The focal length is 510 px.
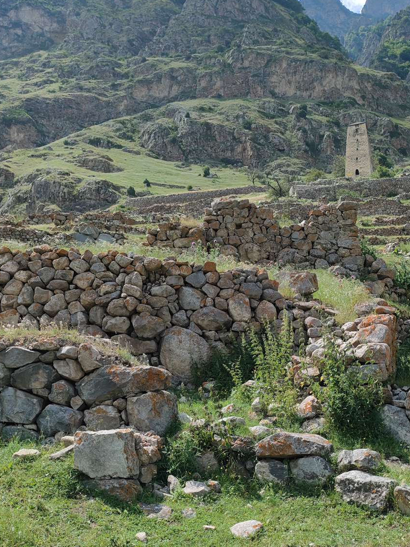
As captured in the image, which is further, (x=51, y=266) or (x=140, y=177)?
(x=140, y=177)

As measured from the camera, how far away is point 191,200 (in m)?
48.3

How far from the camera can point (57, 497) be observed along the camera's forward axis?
211 inches

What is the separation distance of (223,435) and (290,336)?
2.79 meters

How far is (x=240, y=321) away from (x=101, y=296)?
2487 mm

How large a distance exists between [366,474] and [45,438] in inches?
162

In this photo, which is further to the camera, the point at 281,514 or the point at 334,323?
the point at 334,323

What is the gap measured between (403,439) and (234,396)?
2.56 m

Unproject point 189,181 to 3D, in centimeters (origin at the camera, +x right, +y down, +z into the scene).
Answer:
(-201, -1242, 7291)

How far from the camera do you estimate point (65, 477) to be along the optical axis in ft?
18.3

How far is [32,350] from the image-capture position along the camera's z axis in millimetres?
7174

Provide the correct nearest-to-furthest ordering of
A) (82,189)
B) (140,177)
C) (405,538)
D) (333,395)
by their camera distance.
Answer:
1. (405,538)
2. (333,395)
3. (82,189)
4. (140,177)

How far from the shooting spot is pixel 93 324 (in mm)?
9133

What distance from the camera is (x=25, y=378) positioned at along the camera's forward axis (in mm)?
7056

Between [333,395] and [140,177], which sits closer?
[333,395]

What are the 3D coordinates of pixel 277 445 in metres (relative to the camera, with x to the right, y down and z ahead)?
(0.86, 2.03, 5.85)

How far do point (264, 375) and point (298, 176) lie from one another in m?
75.4

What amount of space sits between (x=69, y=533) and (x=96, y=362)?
2727 mm

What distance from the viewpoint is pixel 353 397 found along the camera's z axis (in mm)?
6592

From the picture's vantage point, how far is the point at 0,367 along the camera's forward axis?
711 cm

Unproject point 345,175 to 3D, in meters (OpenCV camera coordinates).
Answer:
(17.33, -11.92, 63.63)

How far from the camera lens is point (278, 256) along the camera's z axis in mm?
13379

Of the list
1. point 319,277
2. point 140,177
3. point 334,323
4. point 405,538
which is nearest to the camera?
point 405,538
